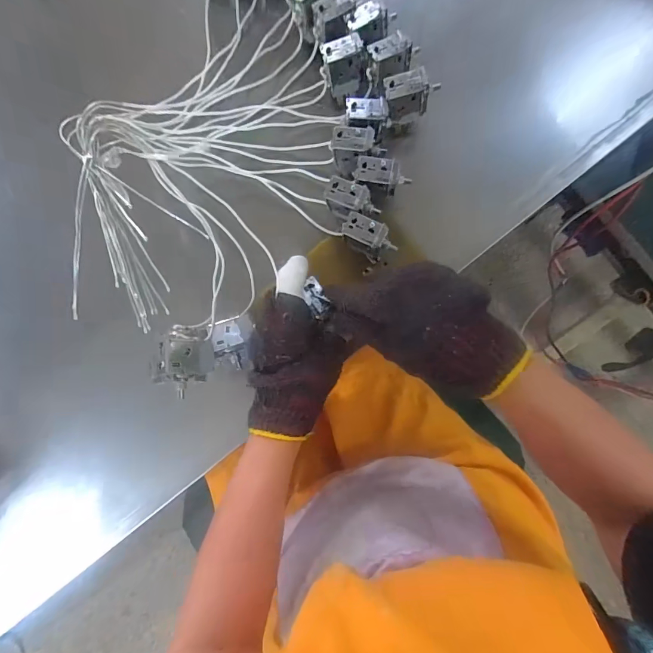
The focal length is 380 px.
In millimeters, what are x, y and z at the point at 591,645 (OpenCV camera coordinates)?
(127, 153, 181)

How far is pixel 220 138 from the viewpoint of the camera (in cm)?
41.4

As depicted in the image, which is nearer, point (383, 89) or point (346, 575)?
point (346, 575)

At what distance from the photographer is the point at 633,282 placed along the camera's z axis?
56.9 centimetres

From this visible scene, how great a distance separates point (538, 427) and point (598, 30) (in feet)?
1.792

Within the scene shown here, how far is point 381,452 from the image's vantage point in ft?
1.563

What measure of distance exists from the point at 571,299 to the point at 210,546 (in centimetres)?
133.4

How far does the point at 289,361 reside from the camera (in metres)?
0.312

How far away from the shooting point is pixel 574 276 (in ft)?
4.035

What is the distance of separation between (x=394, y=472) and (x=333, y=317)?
0.206 m

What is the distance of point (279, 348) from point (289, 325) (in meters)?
0.021

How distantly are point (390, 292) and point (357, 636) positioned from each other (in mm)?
195

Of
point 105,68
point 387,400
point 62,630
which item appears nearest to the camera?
point 387,400

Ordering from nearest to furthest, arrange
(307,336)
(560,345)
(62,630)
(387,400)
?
(307,336)
(387,400)
(560,345)
(62,630)

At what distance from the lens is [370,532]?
0.348 m

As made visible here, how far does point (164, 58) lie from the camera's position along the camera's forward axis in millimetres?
671

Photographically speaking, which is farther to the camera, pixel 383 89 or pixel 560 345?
pixel 560 345

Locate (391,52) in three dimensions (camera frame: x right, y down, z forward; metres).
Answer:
(0.063, -0.263, 0.362)

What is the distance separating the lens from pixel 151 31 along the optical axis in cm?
64.5

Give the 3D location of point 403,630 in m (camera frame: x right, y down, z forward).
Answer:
(0.040, 0.159, 0.197)

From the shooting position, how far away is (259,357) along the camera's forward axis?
316mm

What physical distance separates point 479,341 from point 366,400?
269mm

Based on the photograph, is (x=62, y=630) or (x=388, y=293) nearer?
(x=388, y=293)
